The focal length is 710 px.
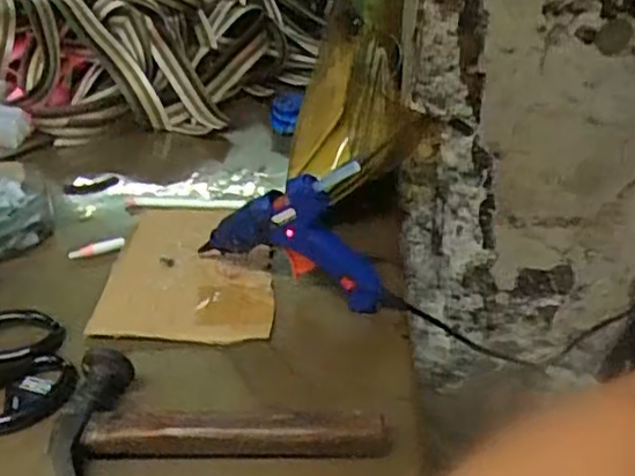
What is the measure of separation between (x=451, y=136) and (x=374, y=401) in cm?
21.4

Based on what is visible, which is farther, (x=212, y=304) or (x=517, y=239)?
(x=517, y=239)

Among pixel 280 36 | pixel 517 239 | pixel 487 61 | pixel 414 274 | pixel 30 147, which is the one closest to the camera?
pixel 487 61

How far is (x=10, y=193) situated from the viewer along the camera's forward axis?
61.4 cm

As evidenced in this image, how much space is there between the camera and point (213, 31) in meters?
0.90

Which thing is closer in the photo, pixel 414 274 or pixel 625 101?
pixel 625 101

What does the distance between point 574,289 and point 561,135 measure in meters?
0.15

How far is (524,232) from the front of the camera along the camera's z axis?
1.884 ft

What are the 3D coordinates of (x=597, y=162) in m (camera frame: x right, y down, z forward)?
(0.210, -0.057, 0.533)

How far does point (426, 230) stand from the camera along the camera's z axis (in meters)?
0.66

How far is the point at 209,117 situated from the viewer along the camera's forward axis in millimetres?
785

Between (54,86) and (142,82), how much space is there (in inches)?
3.92

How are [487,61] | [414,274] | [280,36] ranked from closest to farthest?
1. [487,61]
2. [414,274]
3. [280,36]

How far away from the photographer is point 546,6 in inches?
18.74

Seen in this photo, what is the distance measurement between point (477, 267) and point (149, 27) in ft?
1.59

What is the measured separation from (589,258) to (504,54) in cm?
19.5

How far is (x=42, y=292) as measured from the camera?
0.53 m

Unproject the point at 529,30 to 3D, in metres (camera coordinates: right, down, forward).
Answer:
(0.144, -0.141, 0.483)

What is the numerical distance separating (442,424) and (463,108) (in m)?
0.33

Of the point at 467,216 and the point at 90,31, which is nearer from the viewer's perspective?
the point at 467,216

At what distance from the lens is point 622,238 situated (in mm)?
573

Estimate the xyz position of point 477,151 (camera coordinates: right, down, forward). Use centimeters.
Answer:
(12.1, -6.5, 53.6)

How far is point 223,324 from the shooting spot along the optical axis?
1.658ft
